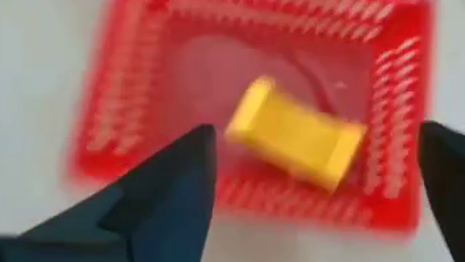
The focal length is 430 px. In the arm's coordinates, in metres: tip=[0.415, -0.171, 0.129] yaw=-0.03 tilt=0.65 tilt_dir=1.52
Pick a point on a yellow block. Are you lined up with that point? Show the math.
Yellow block: at (293, 135)
Where the gripper would land if lowered vertically: (291, 174)
Offset right in the picture ≈ 0.000 m
Offset up in the picture ≈ 0.018 m
Picture right, in the arm's axes = (cos(yaw), sin(yaw)) = (cos(-0.03), sin(-0.03)) = (1.000, -0.030)
Picture up, in the arm's axes = (-sin(yaw), cos(yaw)) = (0.030, 1.000)
Move = offset right · picture right + offset up · picture up = 0.000 · (1.000, -0.030) + 0.018 · (0.030, 1.000) = (0.001, 0.018) m
Target = tip + move = (0.415, -0.171) + (0.001, 0.018) = (0.416, -0.153) m
Distance to move = √(0.001² + 0.018²) = 0.018 m
Lined up (within 0.02 m)? 0.018 < 0.02, so yes
